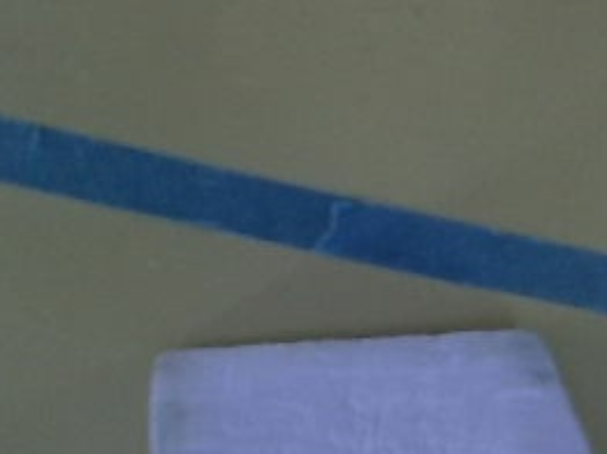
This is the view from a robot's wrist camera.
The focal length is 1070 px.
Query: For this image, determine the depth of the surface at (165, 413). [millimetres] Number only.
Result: 146
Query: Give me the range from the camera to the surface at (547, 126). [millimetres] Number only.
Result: 155
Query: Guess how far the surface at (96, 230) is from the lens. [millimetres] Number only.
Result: 157
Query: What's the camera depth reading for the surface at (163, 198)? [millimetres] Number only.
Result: 156
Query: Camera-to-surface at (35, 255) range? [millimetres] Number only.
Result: 158
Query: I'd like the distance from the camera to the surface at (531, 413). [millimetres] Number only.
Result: 147
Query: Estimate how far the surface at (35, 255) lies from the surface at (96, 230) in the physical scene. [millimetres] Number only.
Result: 10
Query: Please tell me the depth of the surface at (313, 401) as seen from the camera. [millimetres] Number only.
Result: 148
